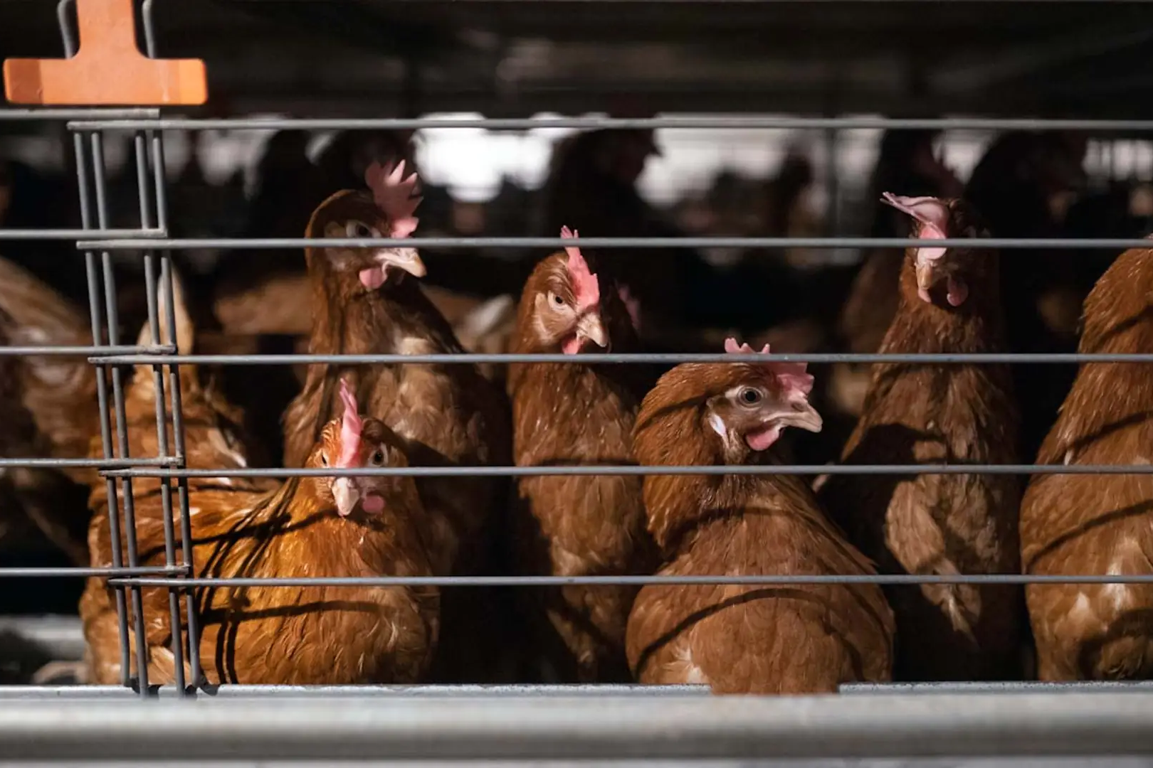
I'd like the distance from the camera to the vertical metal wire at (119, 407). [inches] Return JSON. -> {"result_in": 40.3}
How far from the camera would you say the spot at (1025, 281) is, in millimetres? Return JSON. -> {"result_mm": 1535}
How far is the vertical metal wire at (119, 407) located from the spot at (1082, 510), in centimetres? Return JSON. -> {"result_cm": 80.9}
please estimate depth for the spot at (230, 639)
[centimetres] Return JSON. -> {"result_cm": 117.6}
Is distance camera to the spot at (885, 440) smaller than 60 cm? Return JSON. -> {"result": false}
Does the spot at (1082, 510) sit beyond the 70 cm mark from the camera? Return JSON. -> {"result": true}
